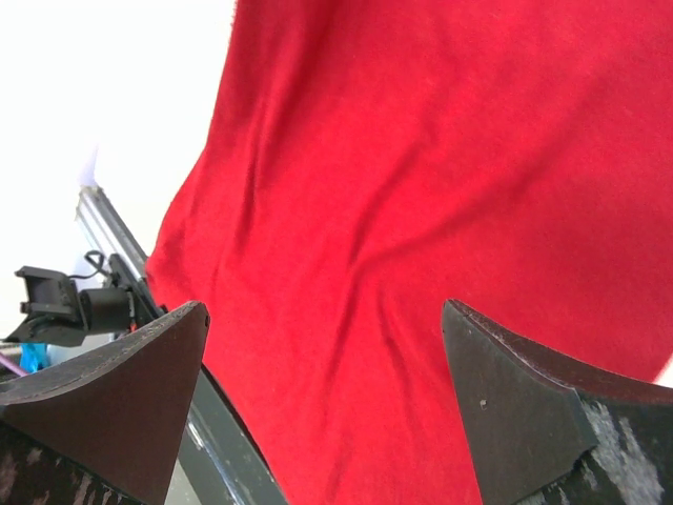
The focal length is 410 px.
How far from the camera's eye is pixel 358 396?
316 mm

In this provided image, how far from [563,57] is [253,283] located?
302 mm

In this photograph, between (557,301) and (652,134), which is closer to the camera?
(652,134)

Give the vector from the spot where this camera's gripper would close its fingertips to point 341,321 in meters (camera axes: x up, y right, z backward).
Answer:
(-0.032, 0.008, -0.173)

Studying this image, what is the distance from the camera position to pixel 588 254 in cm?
21.5

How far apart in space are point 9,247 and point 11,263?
0.033m

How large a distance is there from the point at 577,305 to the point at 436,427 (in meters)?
0.119

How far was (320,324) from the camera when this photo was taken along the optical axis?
0.342 metres

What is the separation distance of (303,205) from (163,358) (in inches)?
10.07

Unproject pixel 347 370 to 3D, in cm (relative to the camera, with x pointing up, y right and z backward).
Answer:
(-9.1, 0.6, -32.3)

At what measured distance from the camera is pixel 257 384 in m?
0.399

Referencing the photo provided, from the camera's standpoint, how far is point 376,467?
305 mm

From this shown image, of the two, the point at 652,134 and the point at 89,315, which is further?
the point at 89,315

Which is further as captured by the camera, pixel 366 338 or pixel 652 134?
pixel 366 338

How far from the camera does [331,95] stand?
1.101ft

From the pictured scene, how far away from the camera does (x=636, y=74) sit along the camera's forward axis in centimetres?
20.1

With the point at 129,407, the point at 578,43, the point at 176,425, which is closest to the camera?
the point at 129,407

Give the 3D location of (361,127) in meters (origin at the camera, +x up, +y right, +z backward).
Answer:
(0.097, 0.017, -0.315)

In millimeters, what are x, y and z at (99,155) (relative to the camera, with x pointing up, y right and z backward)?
(165, -399, -680)

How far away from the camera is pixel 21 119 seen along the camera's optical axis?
24.36 inches

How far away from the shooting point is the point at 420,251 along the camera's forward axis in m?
0.281

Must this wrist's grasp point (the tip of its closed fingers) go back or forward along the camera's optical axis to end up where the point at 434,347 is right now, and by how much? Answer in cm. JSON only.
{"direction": "forward", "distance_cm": 12.3}

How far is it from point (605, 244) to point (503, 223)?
0.054 m

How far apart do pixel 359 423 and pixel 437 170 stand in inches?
7.71

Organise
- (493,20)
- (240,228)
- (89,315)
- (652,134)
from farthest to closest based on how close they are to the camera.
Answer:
(89,315) > (240,228) > (493,20) > (652,134)

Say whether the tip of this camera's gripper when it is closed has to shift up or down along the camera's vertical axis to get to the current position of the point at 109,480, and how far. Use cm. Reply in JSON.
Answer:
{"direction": "down", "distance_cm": 2.8}

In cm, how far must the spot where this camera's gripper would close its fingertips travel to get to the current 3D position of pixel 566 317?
14.9
